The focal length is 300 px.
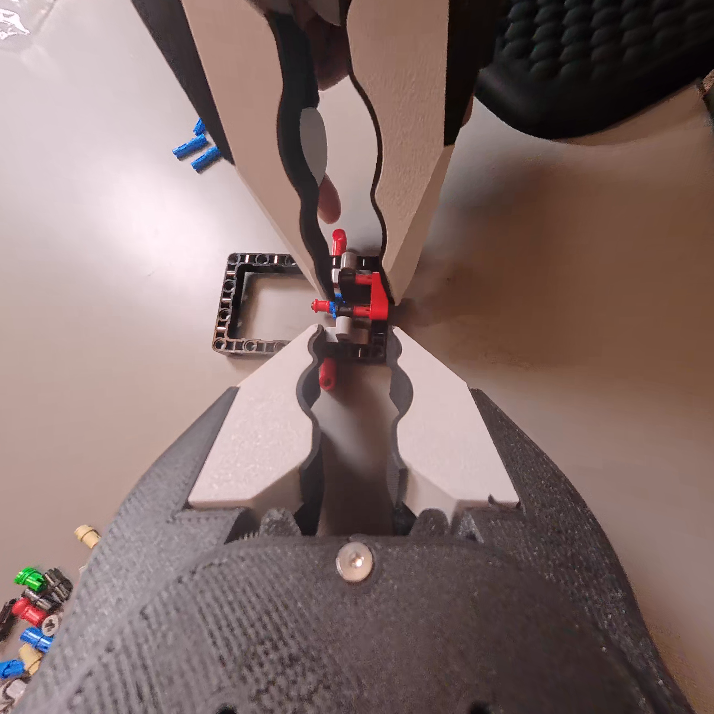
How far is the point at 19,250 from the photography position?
193 mm

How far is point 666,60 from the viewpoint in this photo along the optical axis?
0.543 ft

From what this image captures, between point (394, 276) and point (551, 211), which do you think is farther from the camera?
point (551, 211)

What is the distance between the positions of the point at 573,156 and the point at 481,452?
0.200 metres

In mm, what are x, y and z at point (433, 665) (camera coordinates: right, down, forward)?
(10, 41, 40)

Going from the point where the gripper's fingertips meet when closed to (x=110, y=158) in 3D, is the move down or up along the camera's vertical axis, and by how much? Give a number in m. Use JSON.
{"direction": "up", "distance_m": 0.124}

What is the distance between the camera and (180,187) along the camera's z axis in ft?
0.645

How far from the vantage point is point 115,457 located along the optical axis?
0.152 meters

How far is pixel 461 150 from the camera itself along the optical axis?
0.186 m

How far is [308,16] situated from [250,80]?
42mm

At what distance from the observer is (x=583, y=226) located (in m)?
0.164

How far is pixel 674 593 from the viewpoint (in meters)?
0.118

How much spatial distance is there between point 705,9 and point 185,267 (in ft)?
1.100

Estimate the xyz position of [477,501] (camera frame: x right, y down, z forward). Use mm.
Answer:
(26, 30, 63)

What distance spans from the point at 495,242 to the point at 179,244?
0.187 metres

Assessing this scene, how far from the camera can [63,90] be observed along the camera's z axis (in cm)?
23.3

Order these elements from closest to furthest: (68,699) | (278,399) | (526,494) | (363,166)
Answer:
1. (68,699)
2. (526,494)
3. (278,399)
4. (363,166)

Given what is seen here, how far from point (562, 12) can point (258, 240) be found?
0.230m

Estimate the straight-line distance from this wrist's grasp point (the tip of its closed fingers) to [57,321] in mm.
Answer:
178

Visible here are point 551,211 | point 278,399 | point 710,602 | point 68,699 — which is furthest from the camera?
point 551,211

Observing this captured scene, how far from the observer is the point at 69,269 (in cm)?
18.6

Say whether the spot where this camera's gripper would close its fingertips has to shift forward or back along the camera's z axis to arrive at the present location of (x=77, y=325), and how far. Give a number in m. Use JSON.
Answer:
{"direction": "forward", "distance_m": 0.022}

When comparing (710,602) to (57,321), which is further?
(57,321)

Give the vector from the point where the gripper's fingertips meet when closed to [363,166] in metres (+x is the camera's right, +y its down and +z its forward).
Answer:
(0.004, -0.105, 0.036)

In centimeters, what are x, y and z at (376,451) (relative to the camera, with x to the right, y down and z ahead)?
(0.9, 4.5, 14.2)

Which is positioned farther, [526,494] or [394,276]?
[394,276]

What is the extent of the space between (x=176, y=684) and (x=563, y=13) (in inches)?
12.74
